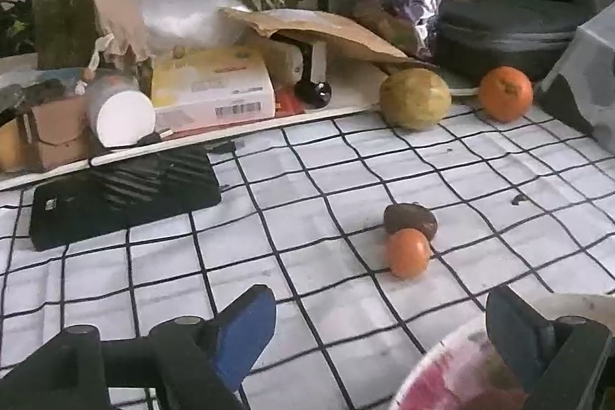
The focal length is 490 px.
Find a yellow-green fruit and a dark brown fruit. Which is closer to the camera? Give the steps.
Yellow-green fruit: at (416, 97), depth ≈ 40.6 cm
Dark brown fruit: at (410, 219), depth ≈ 30.2 cm
Compare the depths: 30.2 < 40.6
Closer to the camera: dark brown fruit
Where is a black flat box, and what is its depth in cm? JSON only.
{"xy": [122, 196], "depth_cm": 31.5}
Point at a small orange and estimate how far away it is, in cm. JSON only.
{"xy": [407, 252], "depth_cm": 27.9}
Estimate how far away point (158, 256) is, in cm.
28.4
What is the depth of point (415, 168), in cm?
38.4
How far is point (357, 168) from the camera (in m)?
0.380
